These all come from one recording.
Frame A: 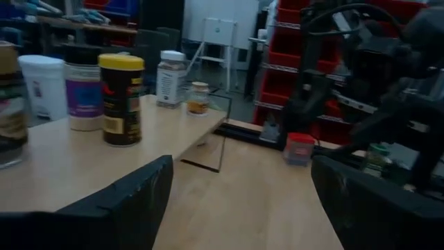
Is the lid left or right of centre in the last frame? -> left
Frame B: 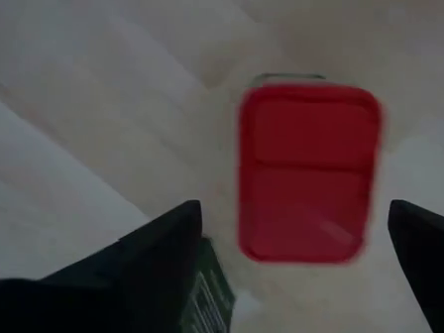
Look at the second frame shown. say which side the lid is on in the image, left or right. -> right
